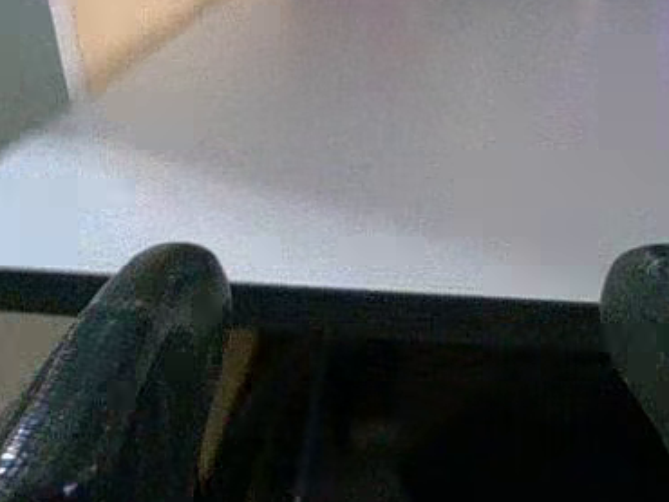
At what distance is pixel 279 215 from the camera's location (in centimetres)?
27.6

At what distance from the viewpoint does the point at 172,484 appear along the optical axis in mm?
76

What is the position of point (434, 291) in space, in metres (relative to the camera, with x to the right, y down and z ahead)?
(0.032, 0.013, 0.230)

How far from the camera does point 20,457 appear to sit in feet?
0.198

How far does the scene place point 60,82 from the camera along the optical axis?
1.214ft

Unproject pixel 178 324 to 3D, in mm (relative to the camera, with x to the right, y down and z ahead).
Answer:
(-17, 8, 81)

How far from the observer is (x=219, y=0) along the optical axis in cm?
60.1

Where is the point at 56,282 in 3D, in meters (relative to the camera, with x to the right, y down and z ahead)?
(-0.093, 0.011, 0.250)

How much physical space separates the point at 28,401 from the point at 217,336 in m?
0.036

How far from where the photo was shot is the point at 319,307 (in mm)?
237

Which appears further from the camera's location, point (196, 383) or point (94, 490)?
point (196, 383)

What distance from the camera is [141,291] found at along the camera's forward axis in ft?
0.266

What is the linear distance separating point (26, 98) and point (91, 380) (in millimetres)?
353

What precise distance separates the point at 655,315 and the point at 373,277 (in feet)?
0.502

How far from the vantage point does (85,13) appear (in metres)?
0.384

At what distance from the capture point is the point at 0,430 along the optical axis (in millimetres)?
63

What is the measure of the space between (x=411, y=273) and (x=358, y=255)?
0.020 metres

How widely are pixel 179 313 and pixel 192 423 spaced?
1.3 centimetres
